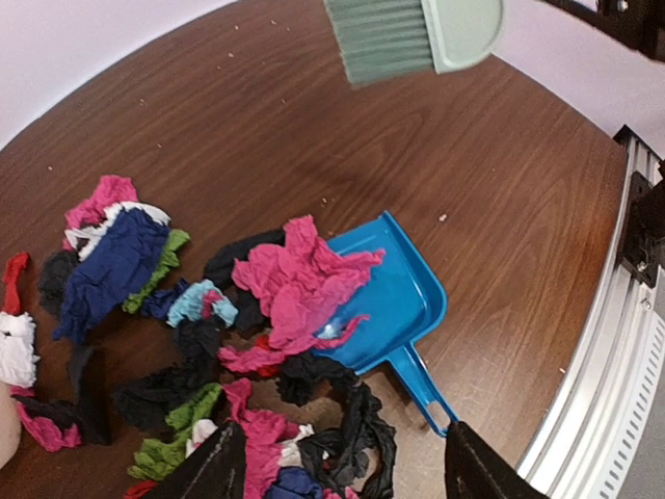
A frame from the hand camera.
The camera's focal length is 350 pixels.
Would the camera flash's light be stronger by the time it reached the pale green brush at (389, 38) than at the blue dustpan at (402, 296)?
yes
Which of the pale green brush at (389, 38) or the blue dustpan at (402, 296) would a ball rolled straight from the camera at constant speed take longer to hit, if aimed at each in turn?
the blue dustpan
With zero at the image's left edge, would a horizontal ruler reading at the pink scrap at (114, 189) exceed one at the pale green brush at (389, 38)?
no
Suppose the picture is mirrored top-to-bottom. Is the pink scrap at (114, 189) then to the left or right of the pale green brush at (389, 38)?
left
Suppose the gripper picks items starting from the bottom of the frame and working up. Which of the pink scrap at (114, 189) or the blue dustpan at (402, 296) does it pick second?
the pink scrap
